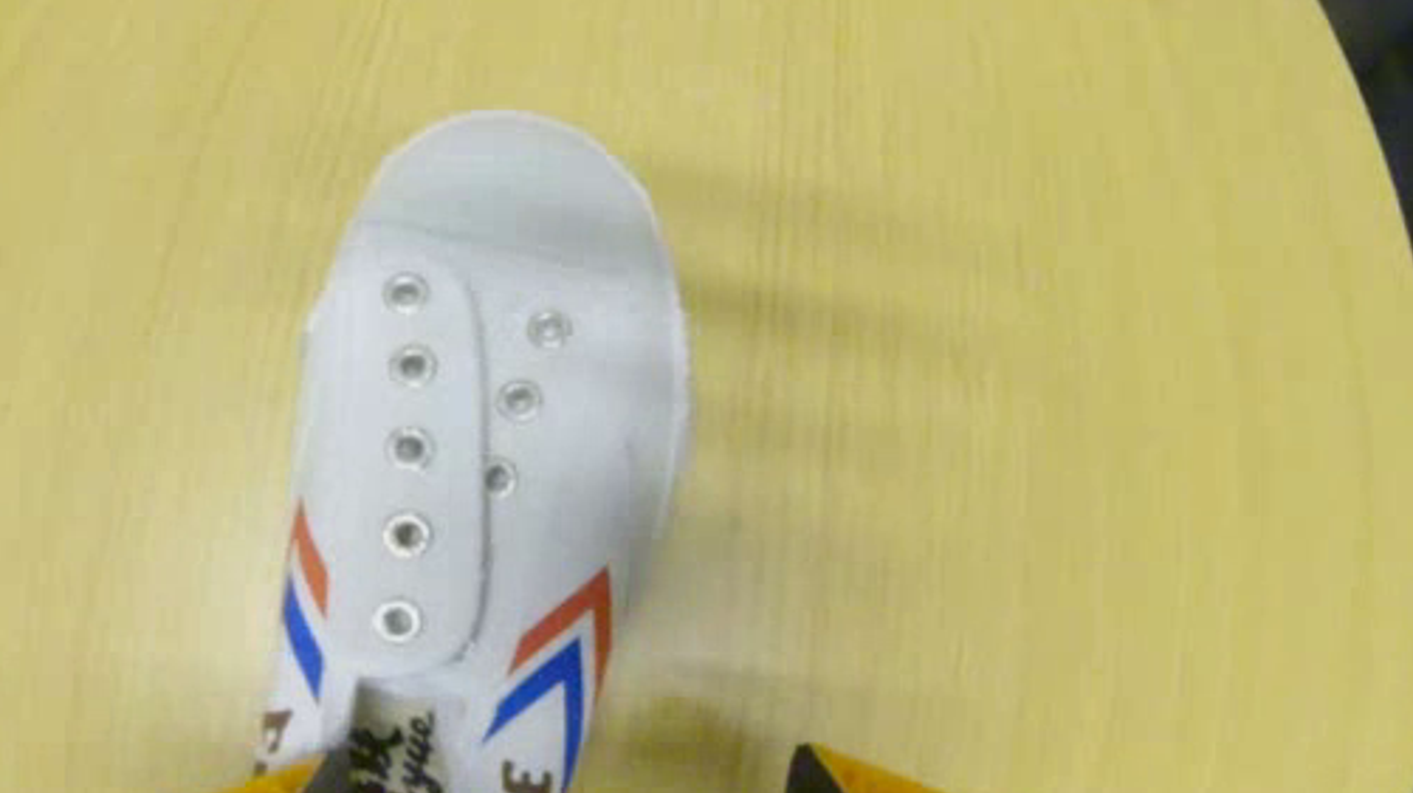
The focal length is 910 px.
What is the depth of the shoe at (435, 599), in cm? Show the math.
Physical size ≈ 6.7 cm
Edge pixels: (282, 582), (619, 621)
Size in pixels = √((619 - 282)² + (621 - 582)²) = 339 px
Depth = focal length × physical size / size in pixels = 910 × 6.7 / 339 = 18.0 cm
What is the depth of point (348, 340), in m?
0.179
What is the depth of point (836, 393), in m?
0.224
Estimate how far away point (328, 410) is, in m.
0.176
